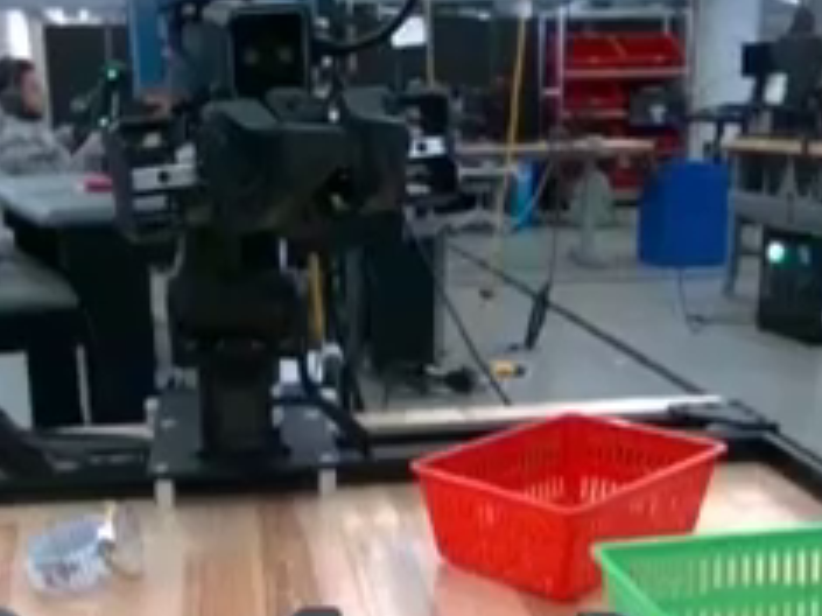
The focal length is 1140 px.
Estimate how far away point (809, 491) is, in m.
0.740
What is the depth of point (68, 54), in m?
4.053
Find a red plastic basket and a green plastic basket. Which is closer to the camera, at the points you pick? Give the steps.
Red plastic basket: pixel (526, 533), depth ~ 59.8 cm
Green plastic basket: pixel (736, 586), depth ~ 52.2 cm
Compare the depths: 52.2 < 59.8
Closer: green plastic basket
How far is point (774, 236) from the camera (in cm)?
487.2
